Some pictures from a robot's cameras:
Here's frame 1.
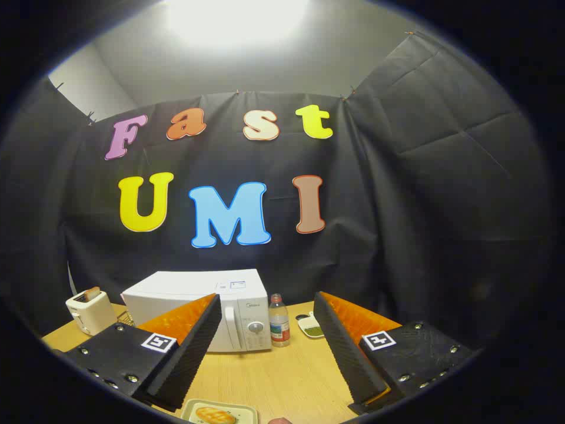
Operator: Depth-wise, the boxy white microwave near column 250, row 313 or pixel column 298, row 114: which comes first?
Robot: The boxy white microwave near column 250, row 313
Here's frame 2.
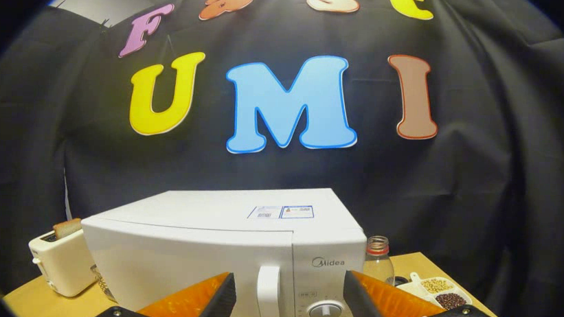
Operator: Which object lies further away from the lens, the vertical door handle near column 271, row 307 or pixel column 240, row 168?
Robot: Pixel column 240, row 168
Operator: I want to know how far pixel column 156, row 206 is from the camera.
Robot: ~0.33 m
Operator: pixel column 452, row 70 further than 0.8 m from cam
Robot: Nope
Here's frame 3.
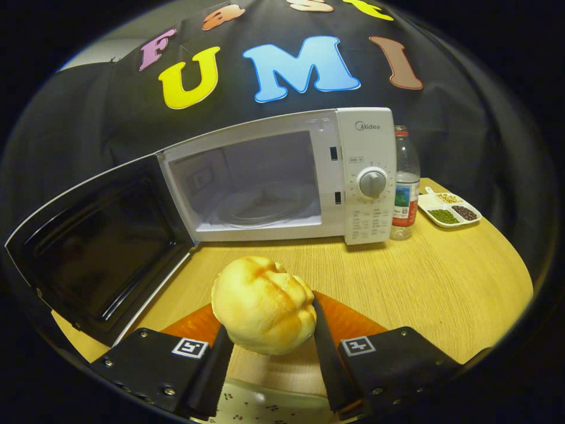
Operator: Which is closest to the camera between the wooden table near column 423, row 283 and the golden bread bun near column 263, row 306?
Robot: The golden bread bun
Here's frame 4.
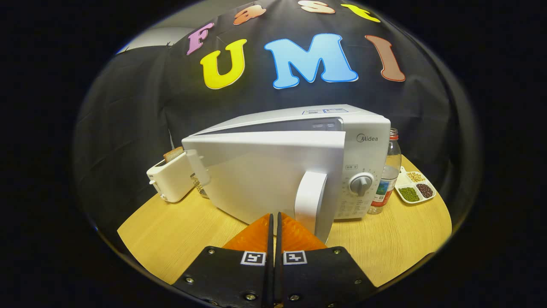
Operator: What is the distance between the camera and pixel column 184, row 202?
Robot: ~0.42 m
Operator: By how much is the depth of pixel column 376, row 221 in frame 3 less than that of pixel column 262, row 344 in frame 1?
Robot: 0.13 m
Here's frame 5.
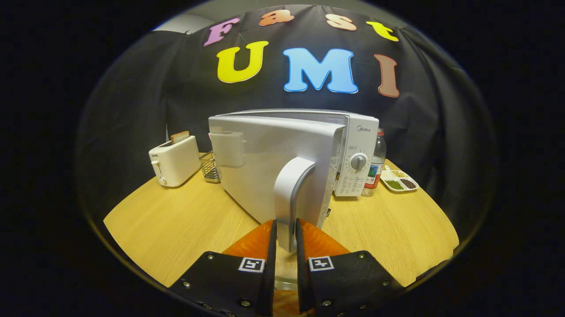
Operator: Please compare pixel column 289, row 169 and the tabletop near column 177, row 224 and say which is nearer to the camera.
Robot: Pixel column 289, row 169
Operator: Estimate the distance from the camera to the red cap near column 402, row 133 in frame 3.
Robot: ~0.23 m
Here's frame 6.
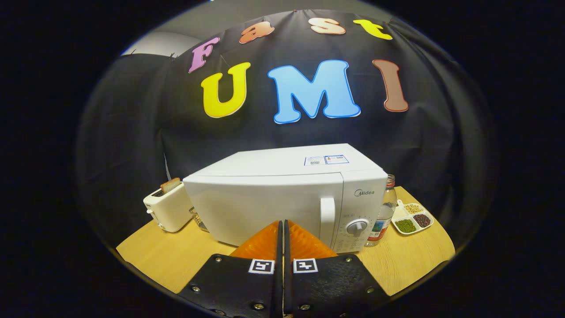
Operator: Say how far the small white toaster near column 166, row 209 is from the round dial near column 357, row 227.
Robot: ~0.56 m
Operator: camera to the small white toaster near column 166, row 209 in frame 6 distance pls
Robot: ~0.35 m
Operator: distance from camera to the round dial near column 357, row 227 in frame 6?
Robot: ~0.21 m
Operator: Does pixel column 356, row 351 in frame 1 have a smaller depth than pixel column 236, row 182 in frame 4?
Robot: Yep
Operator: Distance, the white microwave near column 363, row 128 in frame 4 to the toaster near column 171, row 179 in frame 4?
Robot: ~0.58 m
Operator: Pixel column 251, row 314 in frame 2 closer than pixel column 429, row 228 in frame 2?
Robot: Yep
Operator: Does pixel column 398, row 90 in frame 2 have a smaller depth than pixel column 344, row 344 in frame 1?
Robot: Nope
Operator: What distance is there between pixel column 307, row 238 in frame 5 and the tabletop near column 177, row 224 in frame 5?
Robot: ~0.35 m
